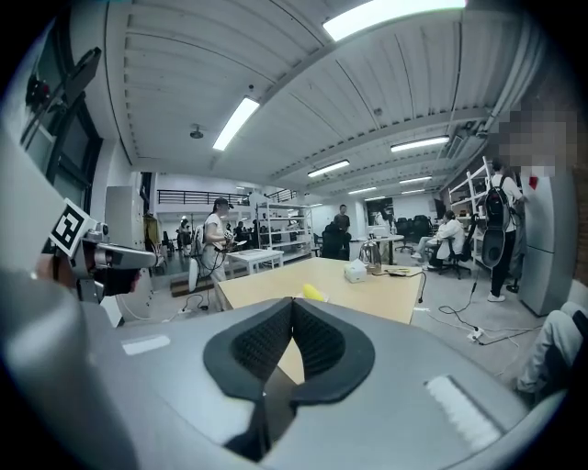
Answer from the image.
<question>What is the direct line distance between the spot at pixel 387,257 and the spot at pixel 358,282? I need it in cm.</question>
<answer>293.0 centimetres</answer>
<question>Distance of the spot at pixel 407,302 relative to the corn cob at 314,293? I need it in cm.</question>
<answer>38.6 centimetres</answer>
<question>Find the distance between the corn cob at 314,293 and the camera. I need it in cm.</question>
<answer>56.4 centimetres</answer>
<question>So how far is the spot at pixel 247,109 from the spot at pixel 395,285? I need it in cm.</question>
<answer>207.0 centimetres</answer>
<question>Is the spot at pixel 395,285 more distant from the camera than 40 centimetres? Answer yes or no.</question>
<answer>yes</answer>
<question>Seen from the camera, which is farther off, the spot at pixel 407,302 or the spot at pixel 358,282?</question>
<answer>the spot at pixel 358,282</answer>
